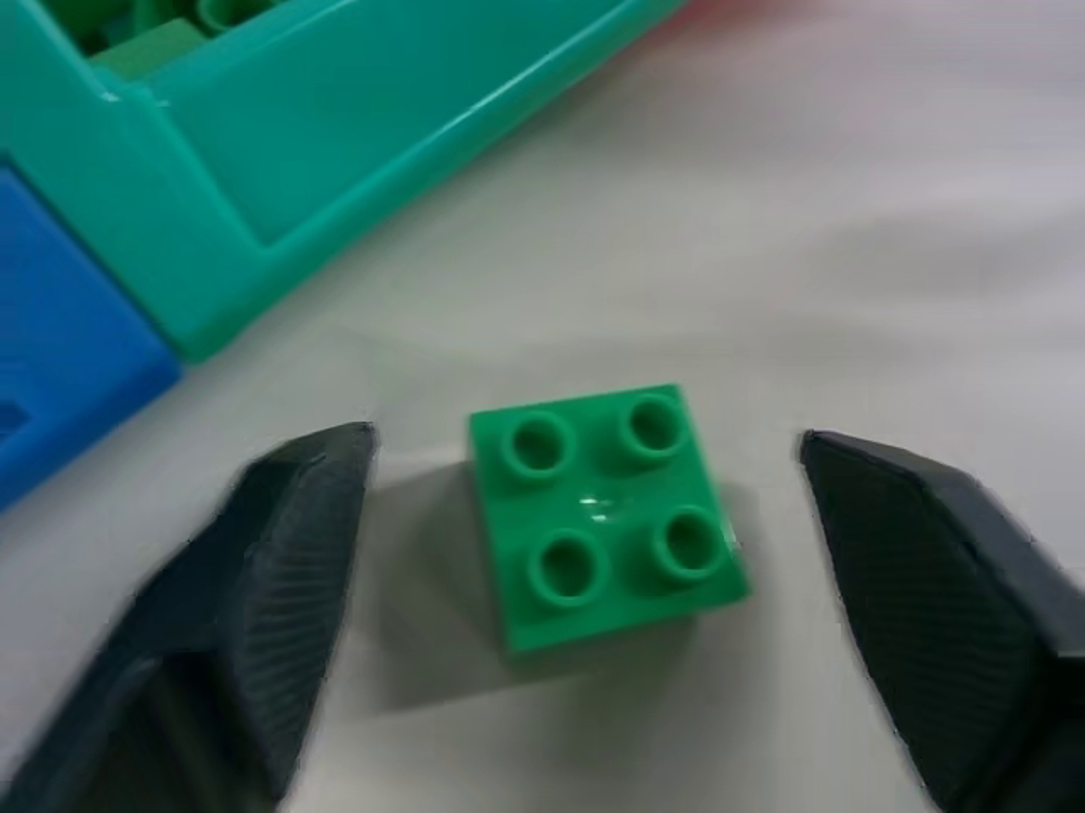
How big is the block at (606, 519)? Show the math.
Real span: about 3.1 cm
Edges: (581, 398), (629, 625)
Span in the image = sqrt((629 - 581)^2 + (625 - 398)^2) = 232 px
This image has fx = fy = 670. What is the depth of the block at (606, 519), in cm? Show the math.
Depth = focal length * real span / span in the image = 670 * 3.1 / 232 = 9.0 cm
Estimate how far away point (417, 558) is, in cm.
9.8
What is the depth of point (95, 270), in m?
0.074
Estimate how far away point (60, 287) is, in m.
0.072
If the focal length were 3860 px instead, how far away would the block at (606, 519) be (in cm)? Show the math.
Depth = focal length * real span / span in the image = 3860 * 3.1 / 232 = 51.6 cm
